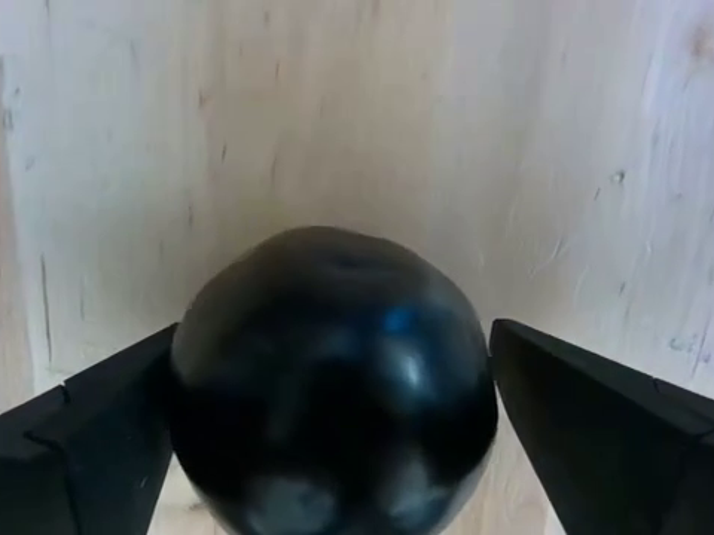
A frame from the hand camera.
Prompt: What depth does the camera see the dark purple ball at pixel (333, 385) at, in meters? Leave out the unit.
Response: 0.070

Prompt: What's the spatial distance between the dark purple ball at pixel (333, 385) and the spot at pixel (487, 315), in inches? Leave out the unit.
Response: 2.2

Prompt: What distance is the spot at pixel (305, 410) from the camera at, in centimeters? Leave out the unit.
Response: 7.0

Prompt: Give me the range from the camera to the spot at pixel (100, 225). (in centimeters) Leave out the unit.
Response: 10.2

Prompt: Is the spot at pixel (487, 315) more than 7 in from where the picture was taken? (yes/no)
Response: No.

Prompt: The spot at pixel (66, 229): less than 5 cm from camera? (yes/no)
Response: No.

